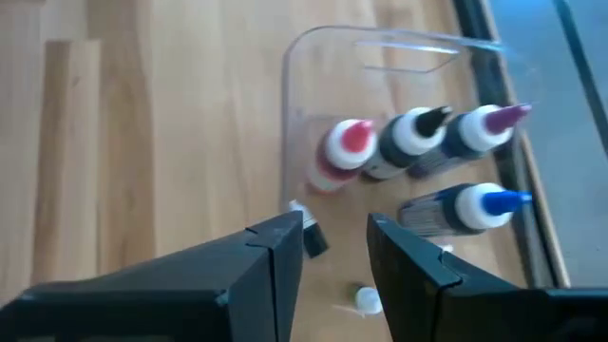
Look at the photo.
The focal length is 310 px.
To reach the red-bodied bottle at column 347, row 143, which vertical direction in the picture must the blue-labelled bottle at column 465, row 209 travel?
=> Up.
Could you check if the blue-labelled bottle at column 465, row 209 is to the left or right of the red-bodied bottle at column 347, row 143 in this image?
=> Right.
